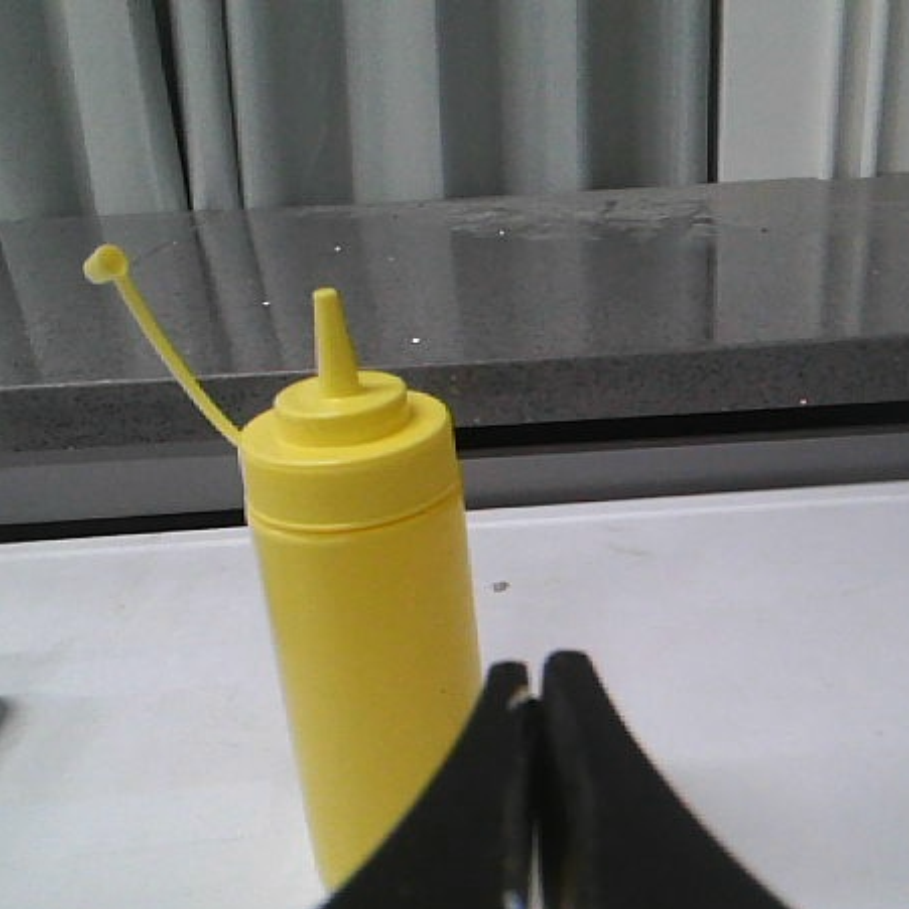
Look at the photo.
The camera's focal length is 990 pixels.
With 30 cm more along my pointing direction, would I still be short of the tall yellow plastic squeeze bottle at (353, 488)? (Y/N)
N
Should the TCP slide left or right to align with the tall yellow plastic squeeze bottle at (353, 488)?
Going by the photo, left.
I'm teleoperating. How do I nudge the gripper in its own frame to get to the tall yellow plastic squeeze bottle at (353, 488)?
Move 5.4 cm to the left, 3.0 cm down and 14.9 cm forward.
